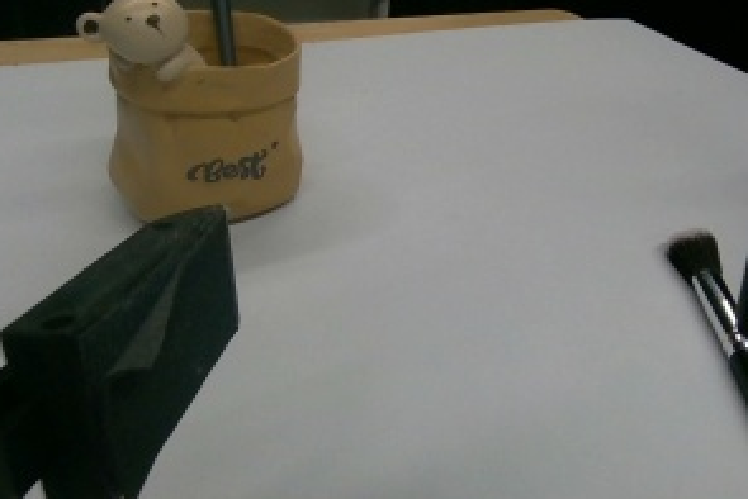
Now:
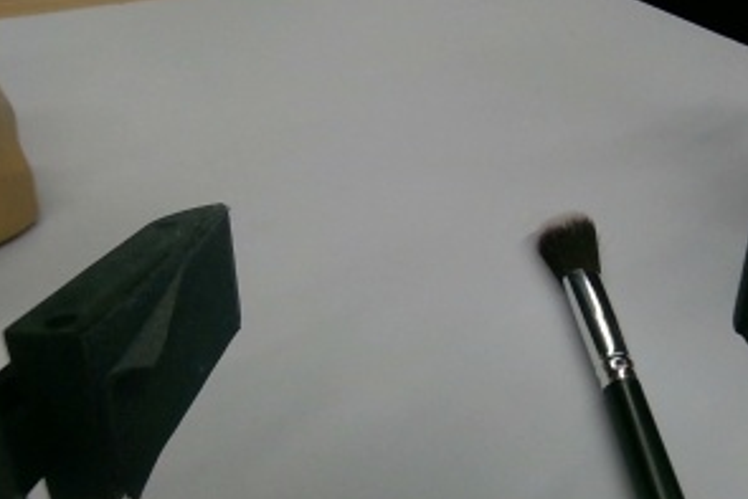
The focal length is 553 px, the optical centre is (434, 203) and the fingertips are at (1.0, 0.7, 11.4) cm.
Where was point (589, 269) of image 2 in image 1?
[714, 271]
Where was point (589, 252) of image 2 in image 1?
[713, 258]
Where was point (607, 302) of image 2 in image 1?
[729, 295]
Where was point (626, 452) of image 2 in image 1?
out of view
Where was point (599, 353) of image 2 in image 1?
[725, 330]
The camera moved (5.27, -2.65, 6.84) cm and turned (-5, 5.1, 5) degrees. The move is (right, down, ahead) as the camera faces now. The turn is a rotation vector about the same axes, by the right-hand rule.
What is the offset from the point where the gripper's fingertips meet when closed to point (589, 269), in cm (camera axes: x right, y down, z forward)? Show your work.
Same point in image 1: (714, 271)
Lens distortion: small
Without the rotation = (714, 271) rotated by (5, -5.1, -5) degrees = (656, 199)
Shift in y = 199 - 269 = -70 px
Pixels from centre = 199 - 203 = -4 px
Depth = (focal length * move down - pixels from centre * move ahead) / shift = (553 * (-2.65) - (-4) * 6.84) / (-70) = (-1465.45 - (-27.36)) / (-70) = -1438.09 / (-70) = 20.5 cm
Right of the camera = (x - centre x) * depth / focal length = (589 - 434) * 20.5 / 553 = 5.7 cm
Down from the camera = (y - centre y) * depth / focal length = (269 - 203) * 20.5 / 553 = 2.4 cm
Offset = (right, down, depth) - fingertips = (5.7, 2.4, 20.5) - (1.0, 0.7, 11.4) = (4.7, 1.7, 9.1) cm
If I closed now, would that point be between the fingertips? no
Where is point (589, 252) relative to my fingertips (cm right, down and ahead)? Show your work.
Same point in image 1: (713, 258)
Lens distortion: small
Without the rotation = (713, 258) rotated by (5, -5.1, -5) degrees = (655, 187)
Shift in x = 655 - 589 = 66 px
Pixels from centre = 655 - 434 = 221 px
Depth = (focal length * move right - pixels from centre * move ahead) / shift = (553 * 5.27 - 221 * 6.84) / 66 = (2914.31 - 1511.64) / 66 = 1402.67 / 66 = 21.3 cm
Right of the camera = (x - centre x) * depth / focal length = (589 - 434) * 21.3 / 553 = 6.0 cm
Down from the camera = (y - centre y) * depth / focal length = (252 - 203) * 21.3 / 553 = 1.9 cm
Offset = (right, down, depth) - fingertips = (6.0, 1.9, 21.3) - (1.0, 0.7, 11.4) = (5.0, 1.2, 9.9) cm
If I closed now, would that point be between the fingertips? no
